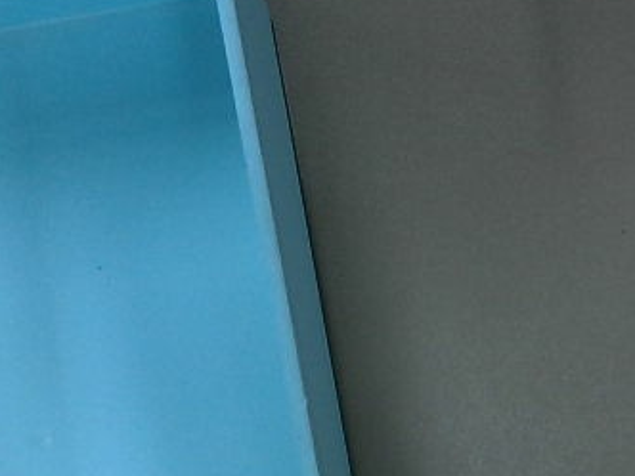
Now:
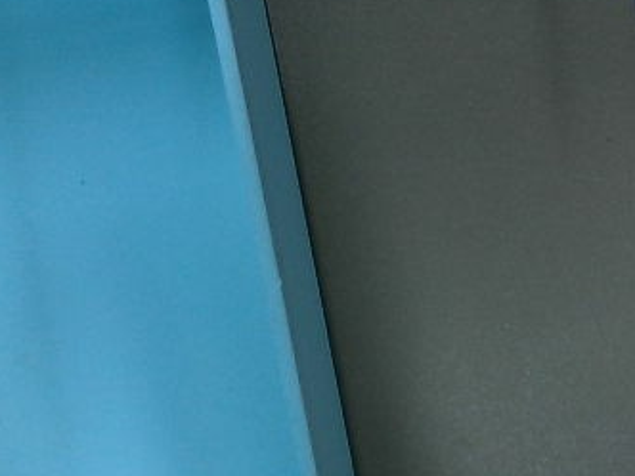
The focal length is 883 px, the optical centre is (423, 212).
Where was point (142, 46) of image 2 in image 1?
[160, 133]
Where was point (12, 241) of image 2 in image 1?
[27, 322]
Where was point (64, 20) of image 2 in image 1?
[82, 106]
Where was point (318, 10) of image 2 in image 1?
[334, 100]
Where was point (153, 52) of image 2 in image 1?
[171, 139]
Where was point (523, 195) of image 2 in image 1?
[534, 285]
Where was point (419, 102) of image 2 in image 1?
[433, 192]
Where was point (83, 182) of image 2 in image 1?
[98, 265]
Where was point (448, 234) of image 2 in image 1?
[459, 321]
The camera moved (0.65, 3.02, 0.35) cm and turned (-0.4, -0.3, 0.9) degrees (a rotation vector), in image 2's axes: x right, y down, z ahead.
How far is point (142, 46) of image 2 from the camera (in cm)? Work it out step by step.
In image 1: (160, 133)
Lens distortion: small
Corrected for the turn = (160, 133) rotated by (0.4, 0.3, -0.9) degrees = (164, 131)
Parallax in y = 131 - 46 = 85 px
Pixels from centre = 131 - 212 = -81 px
Depth = (focal length * move down - pixels from centre * move ahead) / parallax = (883 * 3.02 - (-81) * 0.35) / 85 = (2666.66 - (-28.35)) / 85 = 2695.01 / 85 = 31.7 cm
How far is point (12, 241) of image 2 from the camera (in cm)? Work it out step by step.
In image 1: (27, 322)
Lens distortion: small
Corrected for the turn = (27, 322) rotated by (0.4, 0.3, -0.9) degrees = (35, 322)
Parallax in y = 322 - 241 = 81 px
Pixels from centre = 322 - 212 = 110 px
Depth = (focal length * move down - pixels from centre * move ahead) / parallax = (883 * 3.02 - 110 * 0.35) / 81 = (2666.66 - 38.5) / 81 = 2628.16 / 81 = 32.4 cm
